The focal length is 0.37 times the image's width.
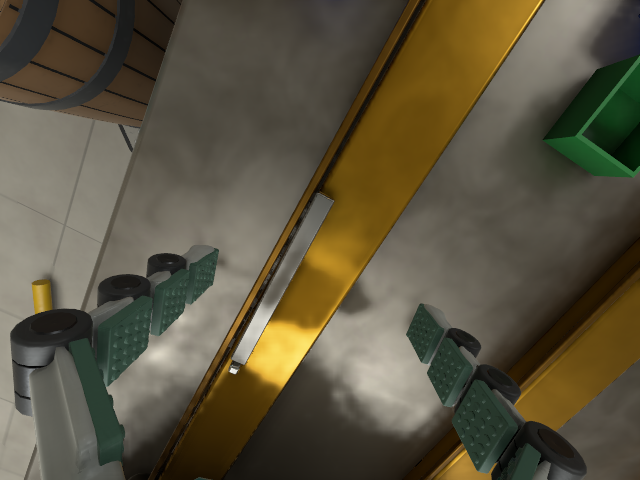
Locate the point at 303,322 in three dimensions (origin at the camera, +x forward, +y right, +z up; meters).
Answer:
(0.241, -0.016, -0.078)

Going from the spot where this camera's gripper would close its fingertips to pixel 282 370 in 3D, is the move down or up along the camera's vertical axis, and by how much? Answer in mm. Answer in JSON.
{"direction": "down", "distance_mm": 101}

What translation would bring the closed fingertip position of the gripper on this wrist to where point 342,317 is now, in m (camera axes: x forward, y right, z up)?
(0.124, 0.026, -0.052)

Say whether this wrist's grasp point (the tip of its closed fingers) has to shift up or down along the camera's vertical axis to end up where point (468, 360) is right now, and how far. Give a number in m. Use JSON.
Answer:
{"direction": "down", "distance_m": 0.019}

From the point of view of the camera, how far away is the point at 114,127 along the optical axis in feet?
3.34

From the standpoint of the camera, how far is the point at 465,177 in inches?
8.96

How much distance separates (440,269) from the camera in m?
0.25

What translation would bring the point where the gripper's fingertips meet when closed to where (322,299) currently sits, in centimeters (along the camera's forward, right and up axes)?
(8.7, 0.4, -2.4)

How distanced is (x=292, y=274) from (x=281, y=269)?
0.01m

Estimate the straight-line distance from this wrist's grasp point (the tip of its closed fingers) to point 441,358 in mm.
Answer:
69

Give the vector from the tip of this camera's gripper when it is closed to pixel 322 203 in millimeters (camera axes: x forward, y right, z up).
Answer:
(52, 4, 59)

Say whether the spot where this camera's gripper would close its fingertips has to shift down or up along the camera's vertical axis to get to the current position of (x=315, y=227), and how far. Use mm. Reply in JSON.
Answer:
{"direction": "up", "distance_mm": 41}

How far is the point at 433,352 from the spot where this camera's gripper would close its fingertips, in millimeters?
67

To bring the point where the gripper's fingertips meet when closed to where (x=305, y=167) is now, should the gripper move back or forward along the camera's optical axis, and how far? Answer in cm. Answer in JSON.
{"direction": "forward", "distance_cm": 8.1}

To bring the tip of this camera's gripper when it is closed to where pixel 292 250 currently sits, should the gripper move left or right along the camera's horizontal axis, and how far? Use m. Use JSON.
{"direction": "left", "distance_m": 0.021}

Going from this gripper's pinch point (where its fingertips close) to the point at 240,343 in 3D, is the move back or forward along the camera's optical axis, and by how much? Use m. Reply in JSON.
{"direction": "forward", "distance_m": 0.091}

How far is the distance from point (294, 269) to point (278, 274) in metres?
0.01

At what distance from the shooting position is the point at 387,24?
0.644ft

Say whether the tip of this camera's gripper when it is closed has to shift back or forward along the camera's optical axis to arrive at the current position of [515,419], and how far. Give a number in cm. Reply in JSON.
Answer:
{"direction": "back", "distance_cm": 6.3}

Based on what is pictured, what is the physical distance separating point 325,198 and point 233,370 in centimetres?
18.2
